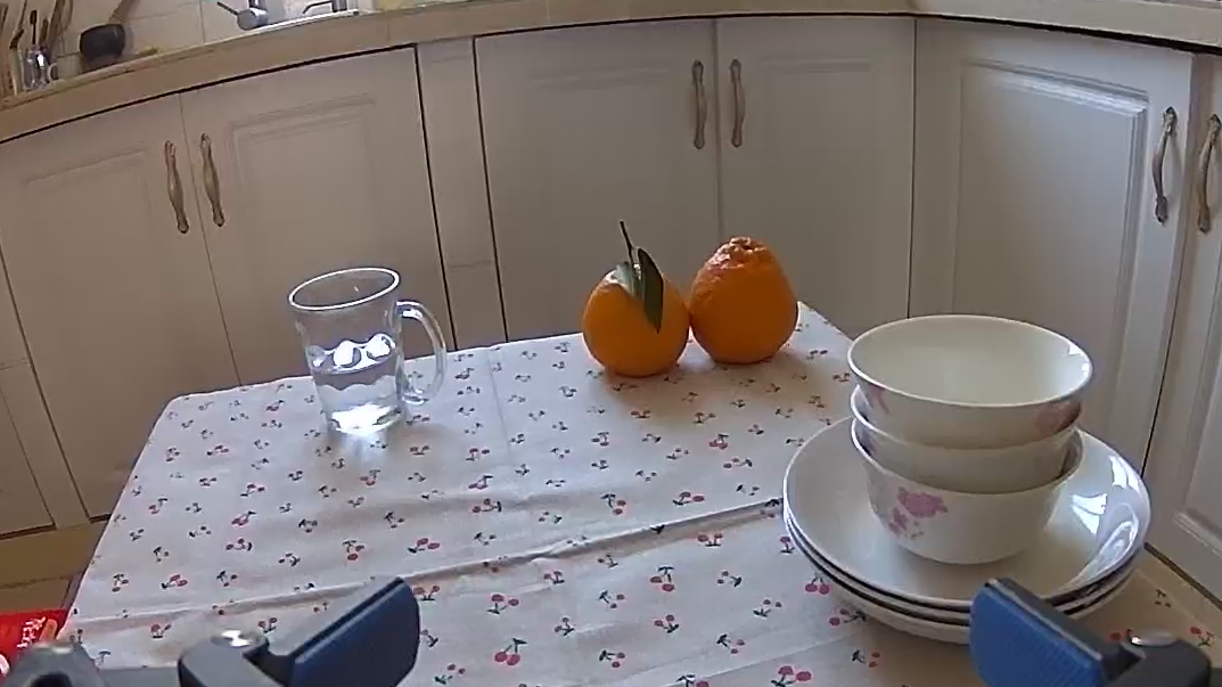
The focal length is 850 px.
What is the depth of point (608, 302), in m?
0.60
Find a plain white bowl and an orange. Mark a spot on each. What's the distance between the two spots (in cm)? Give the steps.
Plain white bowl: pixel (974, 471), depth ≈ 33.4 cm
Orange: pixel (746, 305), depth ≈ 61.2 cm
Offset in the image plane ≈ 12.1 cm
Depth offset = 61.2 - 33.4 = 27.8 cm
Distance = sqrt(offset in the image plane^2 + depth offset^2) = sqrt(12.1^2 + 27.8^2) = 30.3 cm
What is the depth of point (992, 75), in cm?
120.1
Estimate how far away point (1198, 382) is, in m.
0.94
